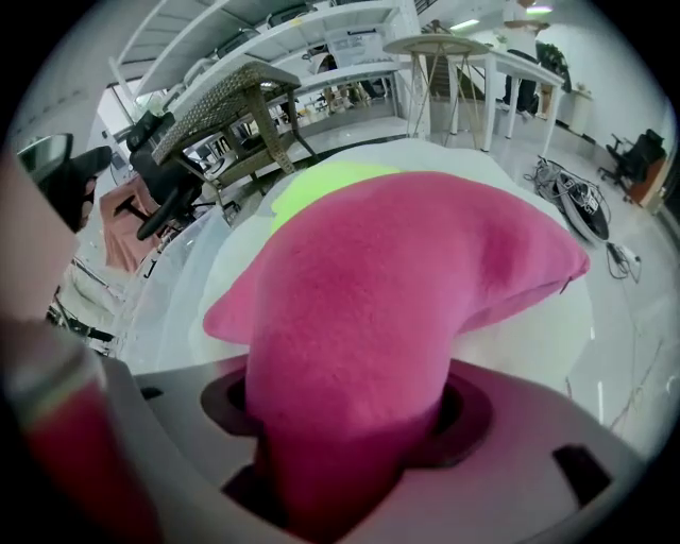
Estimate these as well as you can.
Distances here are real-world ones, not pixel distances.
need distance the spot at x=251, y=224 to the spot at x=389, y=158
around 20.1 in

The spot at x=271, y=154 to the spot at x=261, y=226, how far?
around 14.7 in

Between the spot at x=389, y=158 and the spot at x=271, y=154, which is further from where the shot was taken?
the spot at x=271, y=154

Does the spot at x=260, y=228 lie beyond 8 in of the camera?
yes

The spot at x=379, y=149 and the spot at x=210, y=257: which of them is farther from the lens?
the spot at x=379, y=149

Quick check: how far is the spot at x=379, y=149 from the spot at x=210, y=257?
around 27.2 in

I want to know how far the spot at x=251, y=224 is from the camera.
around 18.7 in

